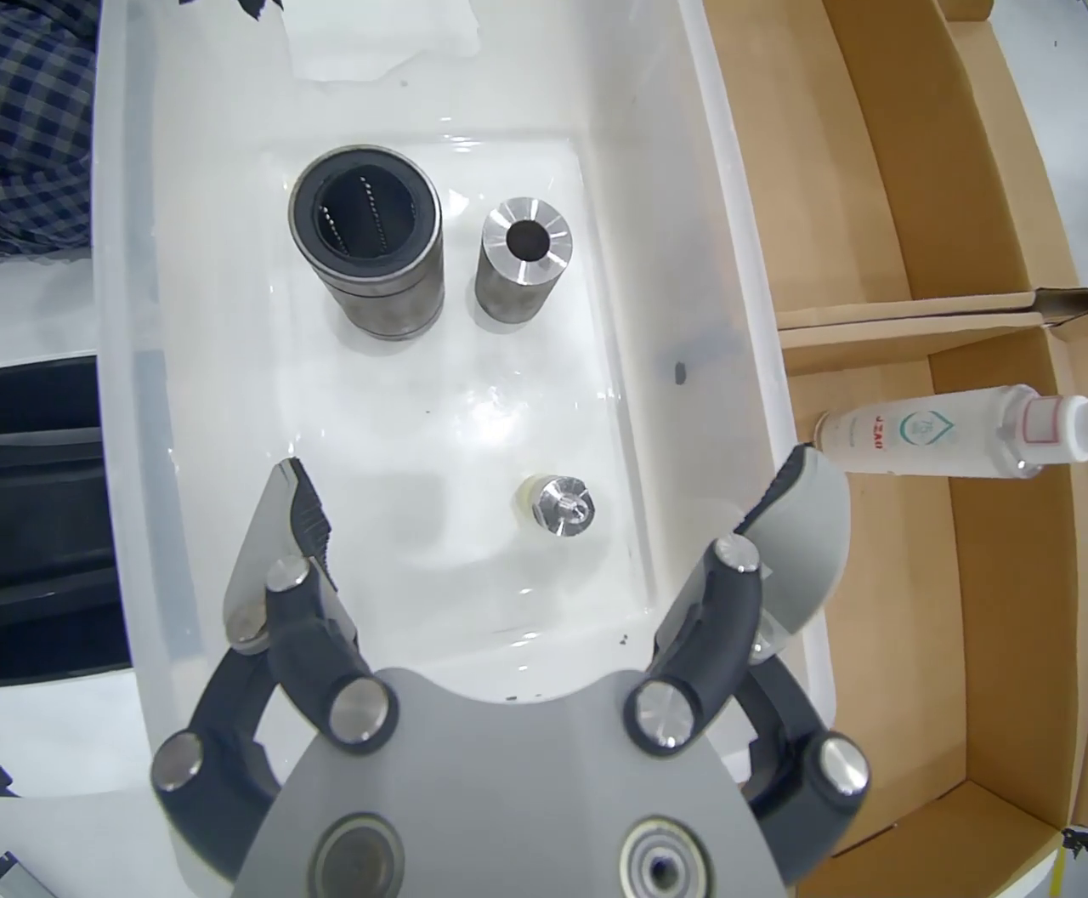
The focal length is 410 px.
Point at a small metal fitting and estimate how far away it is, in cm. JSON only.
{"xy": [562, 505], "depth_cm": 16.6}
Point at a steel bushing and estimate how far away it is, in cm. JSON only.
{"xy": [522, 263], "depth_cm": 16.6}
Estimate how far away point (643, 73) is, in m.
0.16
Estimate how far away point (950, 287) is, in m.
0.24
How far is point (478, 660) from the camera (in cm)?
20.4
